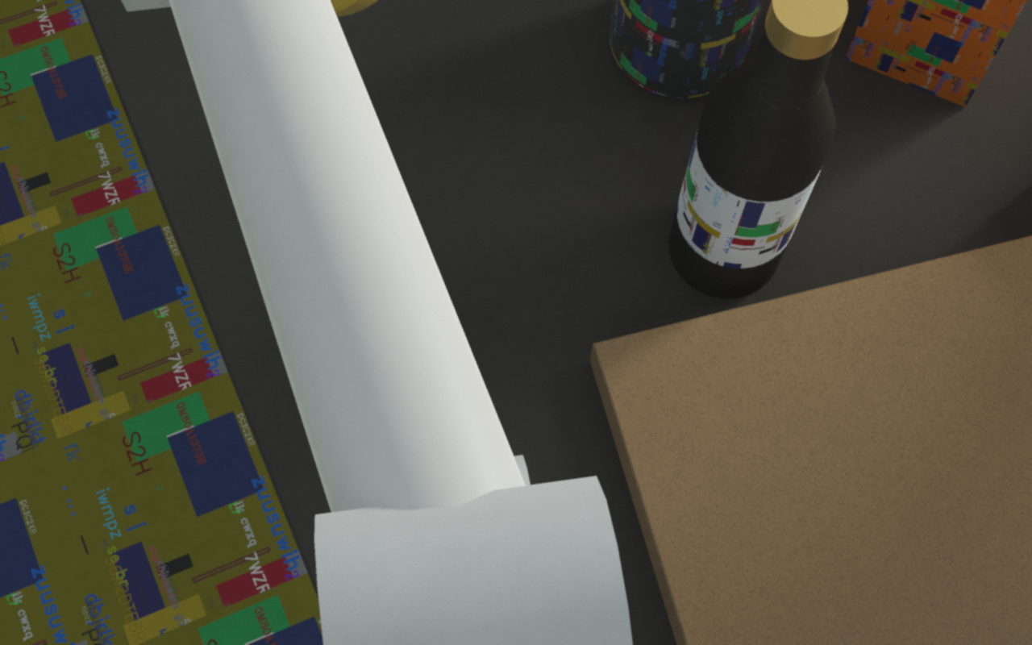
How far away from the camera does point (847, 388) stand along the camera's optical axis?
778 mm

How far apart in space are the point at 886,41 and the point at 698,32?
11.8 cm

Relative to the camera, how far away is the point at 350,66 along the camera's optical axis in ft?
1.54

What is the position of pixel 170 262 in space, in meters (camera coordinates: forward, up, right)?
(1.611, 0.062, -0.355)

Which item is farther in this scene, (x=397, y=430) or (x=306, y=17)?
(x=306, y=17)

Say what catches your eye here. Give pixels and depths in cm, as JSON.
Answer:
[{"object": "bottle", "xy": [758, 153], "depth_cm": 68.5}]

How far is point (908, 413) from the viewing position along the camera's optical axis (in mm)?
774

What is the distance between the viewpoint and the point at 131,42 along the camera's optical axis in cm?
87.2

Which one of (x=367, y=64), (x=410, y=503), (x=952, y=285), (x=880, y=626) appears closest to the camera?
(x=410, y=503)

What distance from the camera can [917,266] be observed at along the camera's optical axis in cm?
80.4

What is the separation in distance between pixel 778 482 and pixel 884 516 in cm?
5.3

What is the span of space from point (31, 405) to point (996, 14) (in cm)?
107.5

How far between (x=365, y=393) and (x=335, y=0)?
30.8 centimetres

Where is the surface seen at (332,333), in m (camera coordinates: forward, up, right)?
(0.404, -0.003, -0.047)

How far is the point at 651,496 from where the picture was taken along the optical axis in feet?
2.48

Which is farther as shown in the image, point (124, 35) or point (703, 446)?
point (124, 35)

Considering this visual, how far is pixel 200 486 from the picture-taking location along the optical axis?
1.52 meters

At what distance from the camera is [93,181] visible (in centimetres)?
164.3
